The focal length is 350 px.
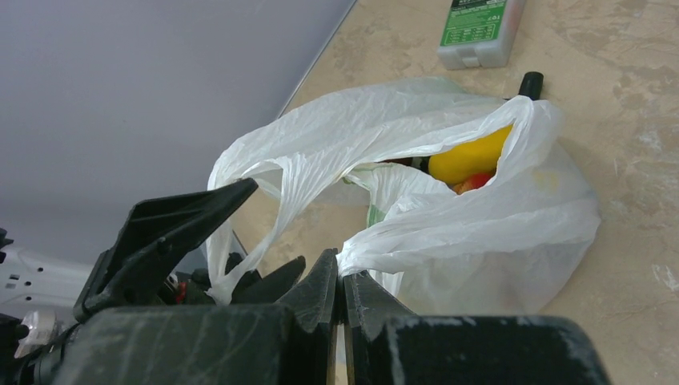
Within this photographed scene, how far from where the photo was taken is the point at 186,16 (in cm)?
58.1

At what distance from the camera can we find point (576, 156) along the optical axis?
1.212 ft

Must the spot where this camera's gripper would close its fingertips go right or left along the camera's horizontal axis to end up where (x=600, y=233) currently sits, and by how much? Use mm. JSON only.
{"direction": "right", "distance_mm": 252}

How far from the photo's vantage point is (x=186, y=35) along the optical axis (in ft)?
1.96

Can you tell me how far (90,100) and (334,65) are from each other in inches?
16.49

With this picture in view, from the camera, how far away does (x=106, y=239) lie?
710mm

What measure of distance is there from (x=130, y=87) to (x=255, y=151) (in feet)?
1.43

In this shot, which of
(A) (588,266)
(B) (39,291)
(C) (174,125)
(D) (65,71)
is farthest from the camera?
(C) (174,125)

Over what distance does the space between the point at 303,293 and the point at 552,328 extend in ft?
0.22

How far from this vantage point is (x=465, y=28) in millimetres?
448

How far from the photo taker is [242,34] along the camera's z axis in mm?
647

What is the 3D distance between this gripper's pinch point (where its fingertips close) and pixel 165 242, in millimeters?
105

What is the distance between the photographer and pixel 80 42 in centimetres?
52.1

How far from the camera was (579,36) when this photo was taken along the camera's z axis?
0.40 metres

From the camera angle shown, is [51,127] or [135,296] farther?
[51,127]

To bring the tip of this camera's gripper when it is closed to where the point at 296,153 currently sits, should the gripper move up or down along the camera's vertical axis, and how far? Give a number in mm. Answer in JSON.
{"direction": "up", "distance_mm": 61}

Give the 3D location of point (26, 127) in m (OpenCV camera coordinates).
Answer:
(-0.501, -0.110, 0.537)

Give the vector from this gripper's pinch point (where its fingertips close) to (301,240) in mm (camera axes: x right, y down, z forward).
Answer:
(-72, 45, 432)

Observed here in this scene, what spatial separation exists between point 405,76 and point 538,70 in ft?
0.62

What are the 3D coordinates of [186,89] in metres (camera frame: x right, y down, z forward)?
(-0.298, -0.201, 0.644)

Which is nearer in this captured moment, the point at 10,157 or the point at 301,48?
the point at 10,157

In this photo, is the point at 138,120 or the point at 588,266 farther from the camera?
the point at 138,120

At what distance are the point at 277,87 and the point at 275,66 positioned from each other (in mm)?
43

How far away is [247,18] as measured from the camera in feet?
2.09

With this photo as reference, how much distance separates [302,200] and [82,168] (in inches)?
22.21

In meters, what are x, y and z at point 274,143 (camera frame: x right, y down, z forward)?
(-0.064, -0.048, 0.309)

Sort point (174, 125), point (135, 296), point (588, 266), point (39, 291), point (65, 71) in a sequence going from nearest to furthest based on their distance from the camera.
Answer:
point (135, 296)
point (588, 266)
point (39, 291)
point (65, 71)
point (174, 125)
